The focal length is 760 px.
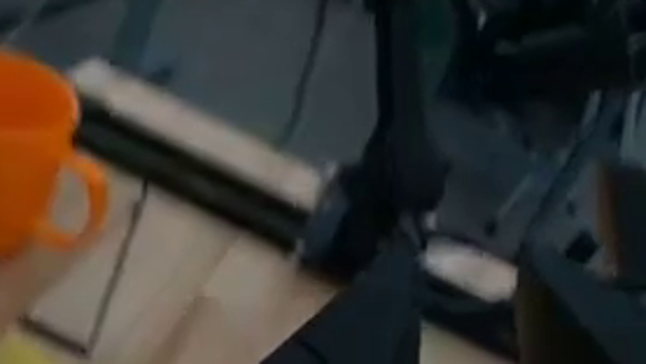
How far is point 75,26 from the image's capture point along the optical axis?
9.787 ft

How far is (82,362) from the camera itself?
601 millimetres

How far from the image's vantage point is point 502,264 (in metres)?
0.947

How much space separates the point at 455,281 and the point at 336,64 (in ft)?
9.806

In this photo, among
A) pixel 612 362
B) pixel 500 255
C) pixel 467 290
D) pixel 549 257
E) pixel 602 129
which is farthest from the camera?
pixel 602 129

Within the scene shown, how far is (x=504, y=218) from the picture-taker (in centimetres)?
276.4

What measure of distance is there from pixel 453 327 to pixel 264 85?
8.217 ft

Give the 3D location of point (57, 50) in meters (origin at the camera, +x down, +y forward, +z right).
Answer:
(-0.469, 2.780, -0.928)

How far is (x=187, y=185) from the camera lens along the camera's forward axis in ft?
2.705

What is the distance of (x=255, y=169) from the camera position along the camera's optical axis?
0.908 m

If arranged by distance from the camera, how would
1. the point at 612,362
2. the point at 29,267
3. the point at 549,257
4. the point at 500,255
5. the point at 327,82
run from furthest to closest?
the point at 327,82 → the point at 500,255 → the point at 29,267 → the point at 549,257 → the point at 612,362

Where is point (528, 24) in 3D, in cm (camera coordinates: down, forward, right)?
(-12.7, 59.2, 16.6)

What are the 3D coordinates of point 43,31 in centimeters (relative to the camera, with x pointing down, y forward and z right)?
(-54.9, 285.4, -100.3)

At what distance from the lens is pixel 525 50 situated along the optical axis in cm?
58.9

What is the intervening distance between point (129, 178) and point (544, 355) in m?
0.759

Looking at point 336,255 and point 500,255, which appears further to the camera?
point 500,255

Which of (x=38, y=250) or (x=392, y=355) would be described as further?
(x=38, y=250)

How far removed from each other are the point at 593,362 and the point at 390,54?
709 millimetres

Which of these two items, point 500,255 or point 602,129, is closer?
point 500,255

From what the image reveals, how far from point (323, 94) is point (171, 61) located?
2.270 ft

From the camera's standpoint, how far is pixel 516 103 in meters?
0.617

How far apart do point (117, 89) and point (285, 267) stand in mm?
326

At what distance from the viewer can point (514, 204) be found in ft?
9.116
